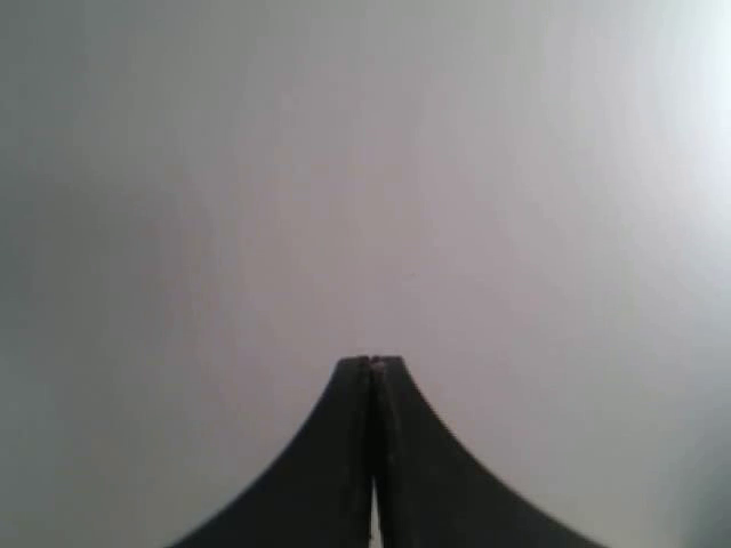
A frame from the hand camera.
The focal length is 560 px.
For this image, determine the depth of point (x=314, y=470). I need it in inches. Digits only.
3.0
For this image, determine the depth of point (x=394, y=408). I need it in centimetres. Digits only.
9.2
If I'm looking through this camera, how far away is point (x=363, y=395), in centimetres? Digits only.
9.7
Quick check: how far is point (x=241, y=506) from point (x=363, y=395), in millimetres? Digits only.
34
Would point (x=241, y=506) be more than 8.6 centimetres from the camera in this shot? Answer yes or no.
no
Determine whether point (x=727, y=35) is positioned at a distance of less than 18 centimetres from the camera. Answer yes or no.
no
